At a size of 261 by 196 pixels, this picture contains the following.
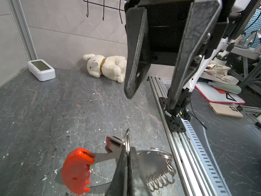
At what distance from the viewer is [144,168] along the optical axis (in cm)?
15.6

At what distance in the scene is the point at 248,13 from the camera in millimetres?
294

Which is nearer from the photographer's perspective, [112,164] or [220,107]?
[112,164]

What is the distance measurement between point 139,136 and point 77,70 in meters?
0.581

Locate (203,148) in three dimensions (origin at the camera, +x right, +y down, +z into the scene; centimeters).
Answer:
(28.1, 17.8, 43.2)

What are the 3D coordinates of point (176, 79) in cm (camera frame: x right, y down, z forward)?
(3.4, -1.2, 7.9)

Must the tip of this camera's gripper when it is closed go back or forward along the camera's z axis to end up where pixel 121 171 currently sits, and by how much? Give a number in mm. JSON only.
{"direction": "back", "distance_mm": 27}

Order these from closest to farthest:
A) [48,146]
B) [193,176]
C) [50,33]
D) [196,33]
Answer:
[196,33]
[48,146]
[193,176]
[50,33]

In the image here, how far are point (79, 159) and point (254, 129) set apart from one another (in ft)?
2.651

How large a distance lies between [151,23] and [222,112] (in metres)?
0.698

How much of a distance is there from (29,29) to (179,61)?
811 millimetres

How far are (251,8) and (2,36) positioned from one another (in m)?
0.909

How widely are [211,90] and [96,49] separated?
809 millimetres

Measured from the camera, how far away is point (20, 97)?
0.440 meters

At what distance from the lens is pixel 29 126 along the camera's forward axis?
36.1 centimetres

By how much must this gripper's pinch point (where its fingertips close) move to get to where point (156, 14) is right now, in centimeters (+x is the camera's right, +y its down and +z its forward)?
(2.8, -12.3, 0.8)

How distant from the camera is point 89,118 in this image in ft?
1.410

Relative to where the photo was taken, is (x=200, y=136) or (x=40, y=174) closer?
(x=40, y=174)

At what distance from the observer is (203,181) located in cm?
34.7

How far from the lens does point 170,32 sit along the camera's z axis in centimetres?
11.7

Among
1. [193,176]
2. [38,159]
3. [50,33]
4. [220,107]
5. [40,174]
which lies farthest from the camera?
[220,107]

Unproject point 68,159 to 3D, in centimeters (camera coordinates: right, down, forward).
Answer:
(-7.9, 7.2, 14.2)

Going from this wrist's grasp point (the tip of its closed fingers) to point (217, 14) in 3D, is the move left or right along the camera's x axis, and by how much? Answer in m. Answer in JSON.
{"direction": "right", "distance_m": 0.069}

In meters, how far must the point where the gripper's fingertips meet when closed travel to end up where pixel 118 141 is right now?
0.036

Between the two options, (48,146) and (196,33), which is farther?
(48,146)

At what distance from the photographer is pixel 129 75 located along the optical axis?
0.089 meters

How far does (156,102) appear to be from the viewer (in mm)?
590
